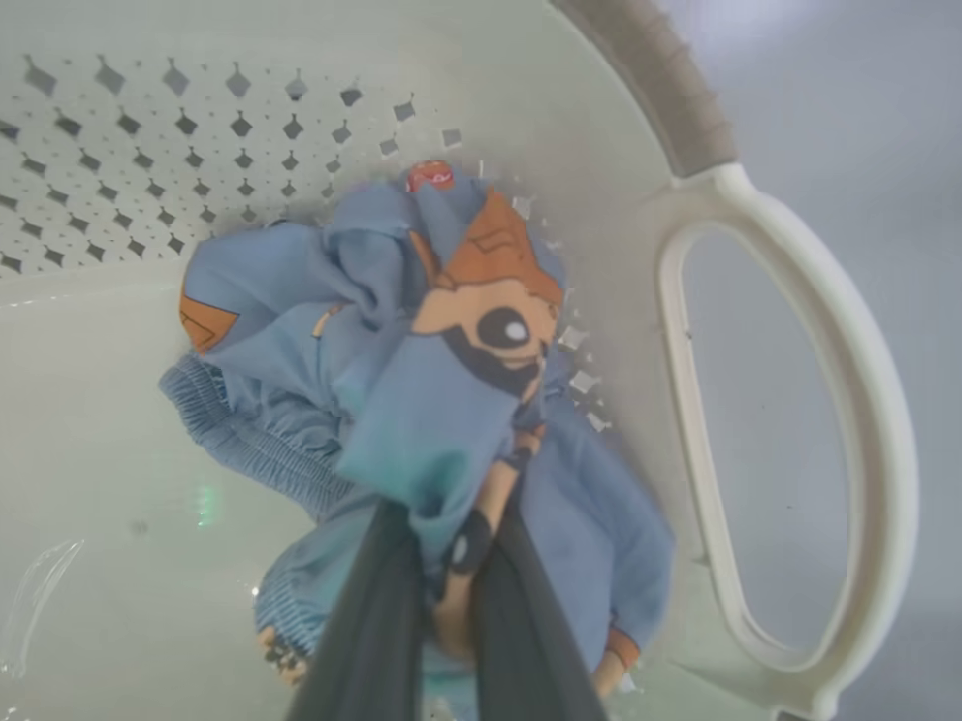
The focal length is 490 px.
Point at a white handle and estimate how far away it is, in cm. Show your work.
Position in the image: (717, 201)
Endpoints: (687, 458), (908, 415)
Apparent size = √((908 - 687)² + (458 - 415)²) = 225 px
Real size ≈ 4.5 cm
Depth = focal length × real size / apparent size = 490 × 4.5 / 225 = 9.8 cm
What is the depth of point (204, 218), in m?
0.16
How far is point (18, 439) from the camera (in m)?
0.19
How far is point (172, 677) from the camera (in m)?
0.20
